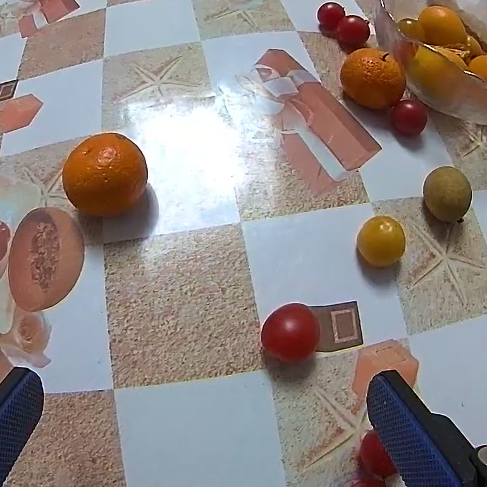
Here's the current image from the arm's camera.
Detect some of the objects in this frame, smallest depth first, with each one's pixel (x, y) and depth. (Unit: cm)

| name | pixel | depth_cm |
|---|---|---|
| red cherry tomato | [373, 456] | 12.4 |
| red cherry tomato | [290, 334] | 14.0 |
| yellow cherry tomato | [381, 241] | 15.1 |
| orange tangerine | [106, 174] | 15.6 |
| orange tangerine | [372, 78] | 17.5 |
| red cherry tomato | [408, 117] | 17.8 |
| orange tangerine | [440, 25] | 18.8 |
| red cherry tomato | [351, 31] | 20.6 |
| red cherry tomato | [329, 14] | 21.2 |

